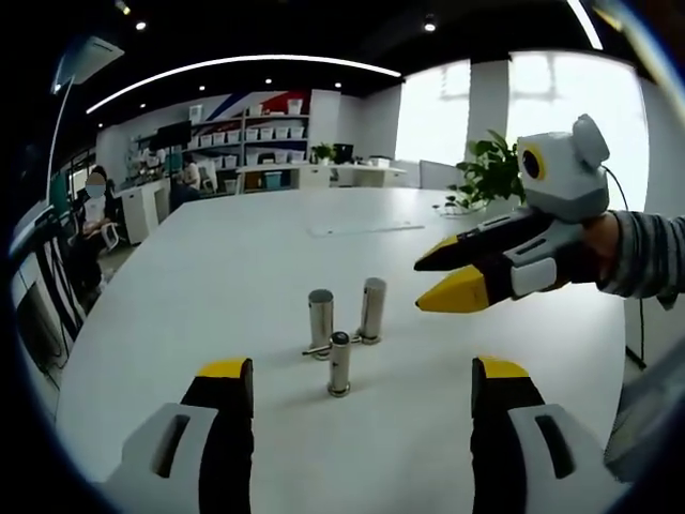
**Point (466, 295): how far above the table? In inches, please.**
It's 3.7 in up.

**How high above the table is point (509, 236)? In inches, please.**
Its height is 4.9 in.

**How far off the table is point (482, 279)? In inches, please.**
It's 4.2 in up.

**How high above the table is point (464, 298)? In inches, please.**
It's 3.6 in up.

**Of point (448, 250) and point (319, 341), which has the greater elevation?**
It's point (448, 250).

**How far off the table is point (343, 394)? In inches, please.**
It's 0.0 in up.

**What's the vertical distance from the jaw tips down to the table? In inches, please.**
I'd estimate 2.5 in.

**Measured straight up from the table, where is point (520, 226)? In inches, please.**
Its height is 5.4 in.

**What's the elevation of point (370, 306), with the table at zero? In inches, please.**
It's 1.7 in up.

